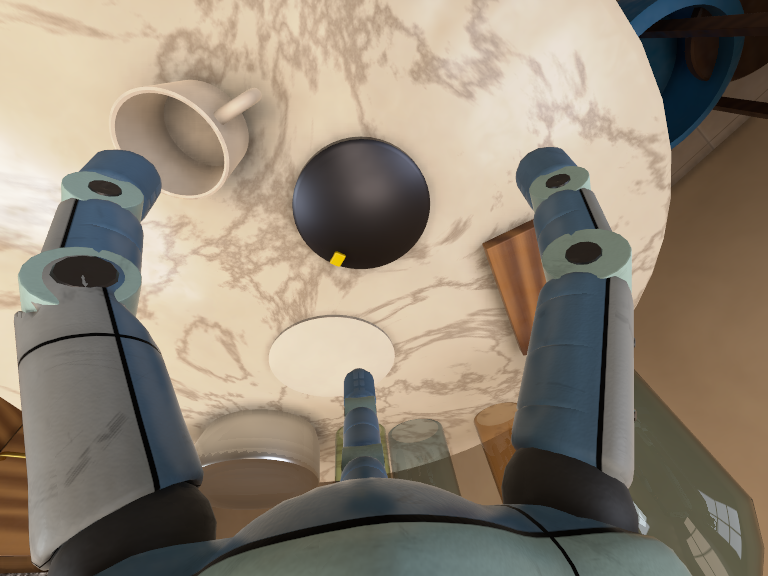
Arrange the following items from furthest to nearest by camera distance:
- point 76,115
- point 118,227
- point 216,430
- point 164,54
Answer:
point 216,430, point 76,115, point 164,54, point 118,227

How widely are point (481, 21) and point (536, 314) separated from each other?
362 millimetres

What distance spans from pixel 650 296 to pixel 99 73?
1699mm

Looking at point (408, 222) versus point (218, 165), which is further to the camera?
point (408, 222)

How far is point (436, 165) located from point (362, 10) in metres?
0.169

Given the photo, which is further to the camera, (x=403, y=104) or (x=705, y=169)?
(x=705, y=169)

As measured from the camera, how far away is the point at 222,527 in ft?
7.384

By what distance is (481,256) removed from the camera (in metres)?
0.483

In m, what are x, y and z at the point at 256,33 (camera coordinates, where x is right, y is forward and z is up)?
(-0.121, 0.289, 0.241)

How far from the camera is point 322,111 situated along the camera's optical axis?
334 mm

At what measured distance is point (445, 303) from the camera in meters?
0.538

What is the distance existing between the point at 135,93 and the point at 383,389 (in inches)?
24.19

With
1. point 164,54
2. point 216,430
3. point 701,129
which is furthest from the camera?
point 701,129

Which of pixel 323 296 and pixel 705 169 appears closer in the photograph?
pixel 323 296

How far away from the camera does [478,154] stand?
383 millimetres

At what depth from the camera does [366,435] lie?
0.455 feet

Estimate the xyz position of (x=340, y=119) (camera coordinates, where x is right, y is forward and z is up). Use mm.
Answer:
(-49, 341, 189)

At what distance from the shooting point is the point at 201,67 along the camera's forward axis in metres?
0.299

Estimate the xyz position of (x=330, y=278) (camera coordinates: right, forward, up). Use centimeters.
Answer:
(-8.4, 47.5, 1.5)

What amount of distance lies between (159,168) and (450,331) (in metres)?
0.493

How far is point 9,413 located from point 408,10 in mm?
1739

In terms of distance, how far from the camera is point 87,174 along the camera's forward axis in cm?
8.1

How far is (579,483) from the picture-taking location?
0.146ft
